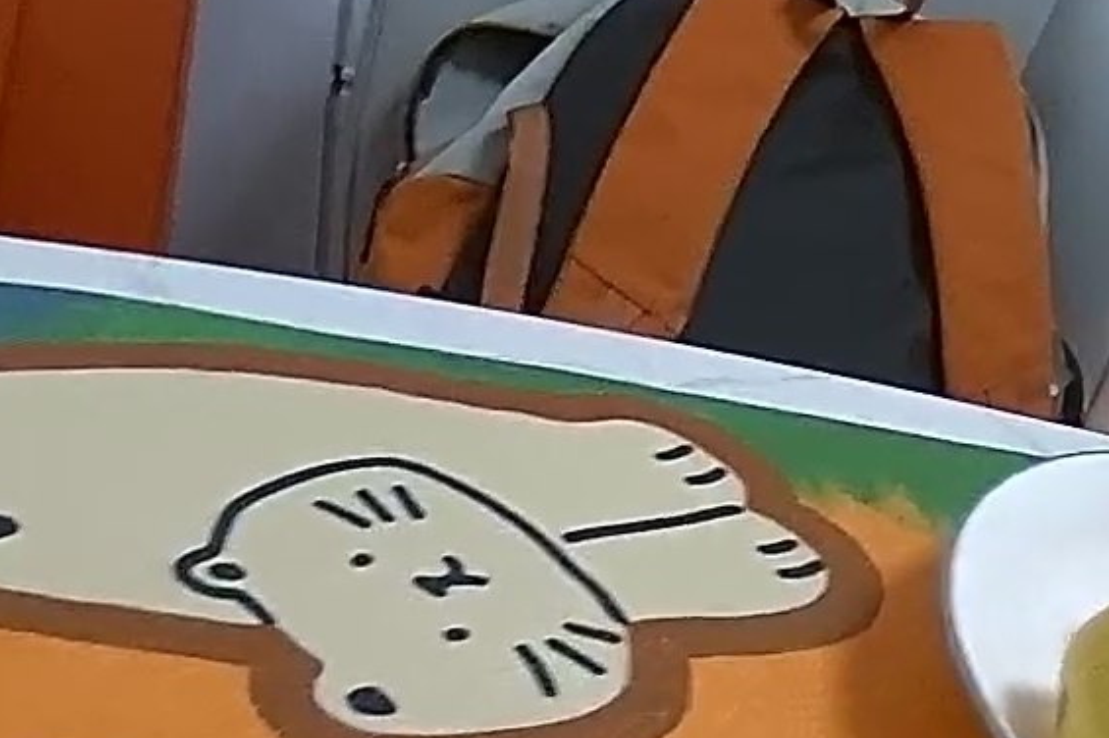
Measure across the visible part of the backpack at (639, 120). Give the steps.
Real size ≈ 34.3 cm
Edge pixels: (422, 78), (1042, 199)
Size in the image = sqrt((1042 - 422)^2 + (199 - 78)^2) = 632 px
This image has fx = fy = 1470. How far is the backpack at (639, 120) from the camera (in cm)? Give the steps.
Depth = focal length * real size / size in the image = 1470 * 34.3 / 632 = 79.8 cm
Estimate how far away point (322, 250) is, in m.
1.108
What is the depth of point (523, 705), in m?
0.367
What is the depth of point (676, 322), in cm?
69.8
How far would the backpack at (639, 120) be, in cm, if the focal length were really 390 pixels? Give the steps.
Depth = focal length * real size / size in the image = 390 * 34.3 / 632 = 21.2 cm
